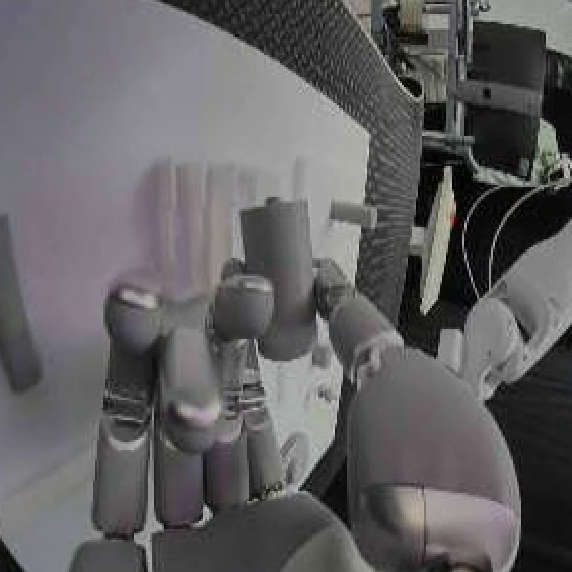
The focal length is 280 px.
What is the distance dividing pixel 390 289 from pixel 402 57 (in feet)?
3.152

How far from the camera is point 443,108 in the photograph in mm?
1584

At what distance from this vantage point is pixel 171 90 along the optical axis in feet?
0.378

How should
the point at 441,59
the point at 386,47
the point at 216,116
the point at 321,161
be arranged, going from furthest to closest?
the point at 441,59, the point at 386,47, the point at 321,161, the point at 216,116

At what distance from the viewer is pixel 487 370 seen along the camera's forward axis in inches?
11.57

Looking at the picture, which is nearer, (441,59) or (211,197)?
(211,197)

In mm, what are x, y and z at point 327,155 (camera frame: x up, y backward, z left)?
(96, -238, -37)

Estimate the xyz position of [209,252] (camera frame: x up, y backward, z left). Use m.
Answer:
(0.015, -0.141, 0.040)

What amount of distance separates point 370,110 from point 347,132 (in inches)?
3.13

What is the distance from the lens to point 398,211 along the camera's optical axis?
49.3 cm

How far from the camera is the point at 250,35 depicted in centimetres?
15.0

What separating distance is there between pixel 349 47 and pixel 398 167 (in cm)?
23.7

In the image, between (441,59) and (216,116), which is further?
(441,59)

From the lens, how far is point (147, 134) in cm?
11.1

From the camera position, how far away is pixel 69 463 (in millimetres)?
95

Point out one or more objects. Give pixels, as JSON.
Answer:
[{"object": "grey bar", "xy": [5, 301]}]

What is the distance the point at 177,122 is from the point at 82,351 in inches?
3.83

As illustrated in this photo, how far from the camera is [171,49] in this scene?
0.110m
